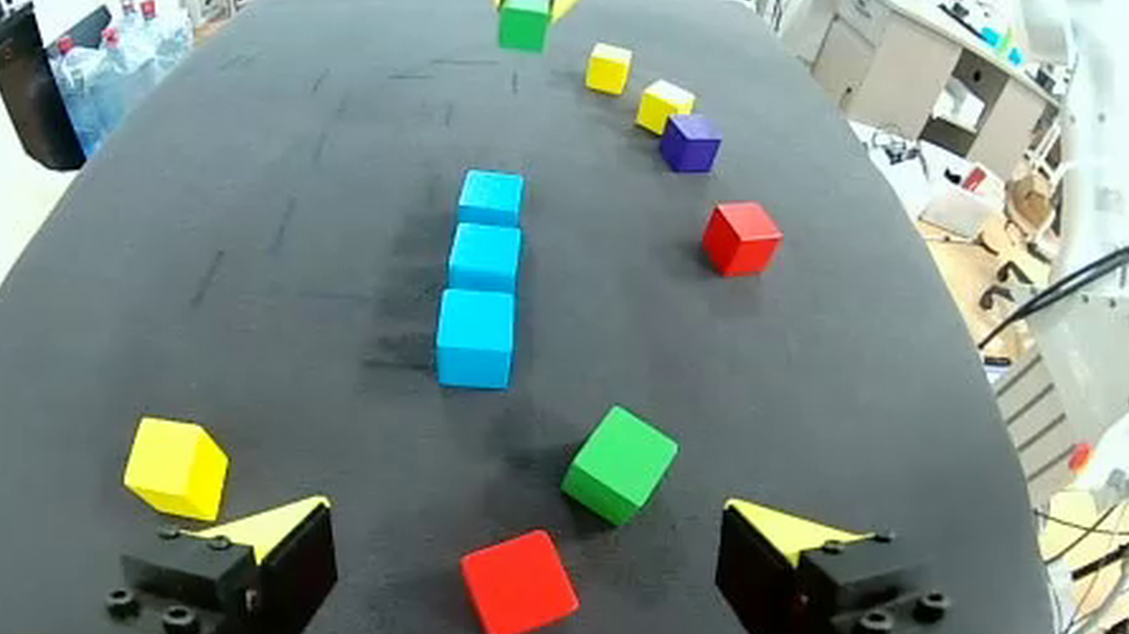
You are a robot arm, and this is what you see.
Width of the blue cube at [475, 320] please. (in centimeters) approx. 2.9 cm
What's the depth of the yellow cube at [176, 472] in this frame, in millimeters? approx. 160 mm
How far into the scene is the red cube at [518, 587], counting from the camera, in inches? approx. 6.0 in
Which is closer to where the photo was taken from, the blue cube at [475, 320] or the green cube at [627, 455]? the green cube
